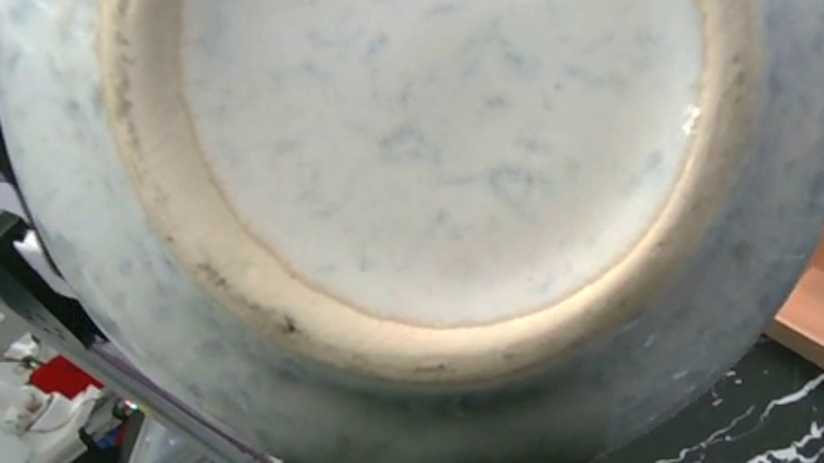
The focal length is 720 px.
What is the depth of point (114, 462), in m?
1.435
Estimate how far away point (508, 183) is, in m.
0.065
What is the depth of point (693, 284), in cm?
7.3
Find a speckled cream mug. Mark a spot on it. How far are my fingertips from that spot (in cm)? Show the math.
Where the fingertips would meet: pixel (443, 390), depth ≈ 14.9 cm
Speckled cream mug: pixel (434, 163), depth ≈ 6.4 cm
Ahead = object depth − fingertip depth = 6.4 − 14.9 = -8.5 cm
Right of the fingertips ≈ 0.4 cm
Down from the fingertips ≈ -3.0 cm
Straight-line distance = √(ahead² + right² + down²) = √((-8.5)² + 0.4² + (-3.0)²) = 9.0 cm
